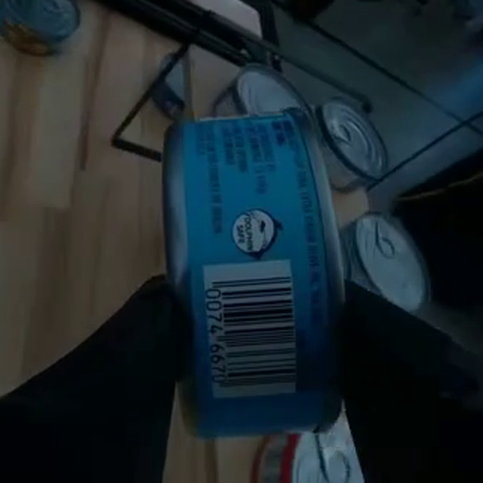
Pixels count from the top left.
the can at <254, 266> z distance from camera = 95 millimeters
the can at <254, 266> actual length = 69 millimeters
object width the can at <254, 266> = 34 millimeters
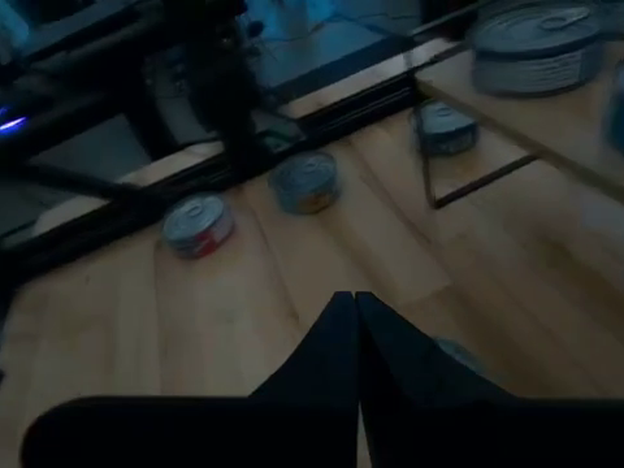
the blue tin at <304, 186> z distance from camera = 491 millimeters
object width the blue tin at <304, 186> = 77 millimeters
